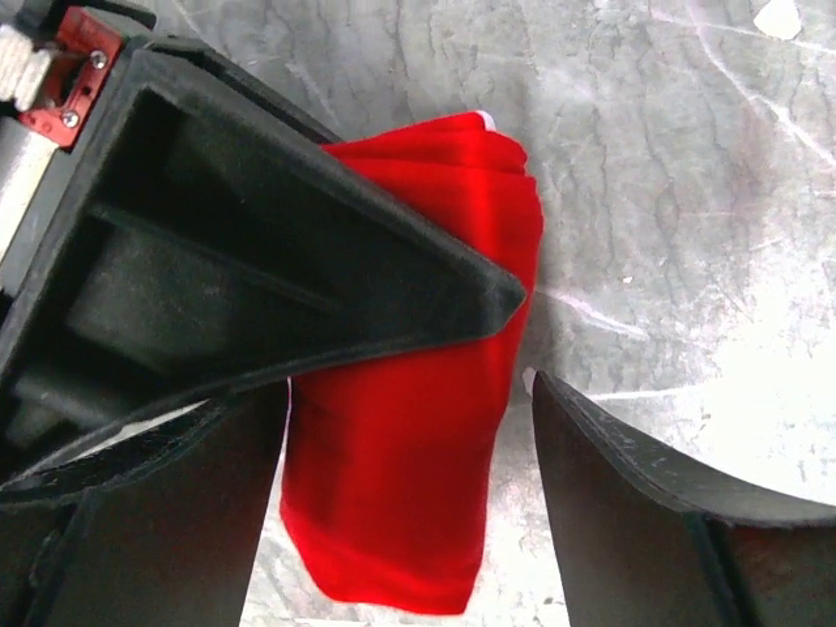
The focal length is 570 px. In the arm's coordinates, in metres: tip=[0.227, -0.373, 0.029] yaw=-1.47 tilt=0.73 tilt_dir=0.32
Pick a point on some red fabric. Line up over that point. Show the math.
Red fabric: at (402, 510)
Going straight down, the gripper lands at: (409, 383)
Offset right in the image ≈ 0.005 m
Offset up in the image ≈ -0.025 m
Image right, in the arm's axes = (cos(yaw), sin(yaw)) = (cos(-1.47), sin(-1.47)) = (0.101, -0.995)
Image up, in the arm's axes = (-sin(yaw), cos(yaw)) = (0.995, 0.101)
Move = offset right × image right + offset up × image up = 0.005 × (0.101, -0.995) + (-0.025) × (0.995, 0.101) = (-0.024, -0.008) m
Target = tip + move = (0.227, -0.373) + (-0.024, -0.008) = (0.203, -0.381) m
Distance to move = √((-0.024)² + (-0.008)²) = 0.025 m
Already lined up (within 0.02 m)? 0.025 ≥ 0.02, so no
